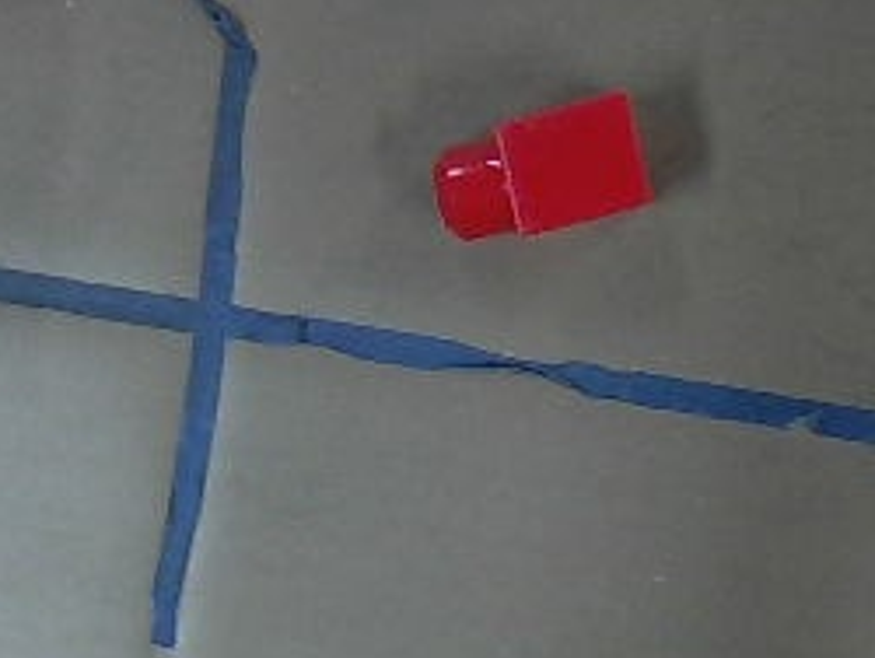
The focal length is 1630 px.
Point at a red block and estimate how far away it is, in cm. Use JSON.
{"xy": [554, 169], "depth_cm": 43.7}
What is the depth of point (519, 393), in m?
0.481
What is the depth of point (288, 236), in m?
0.473
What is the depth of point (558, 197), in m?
0.438
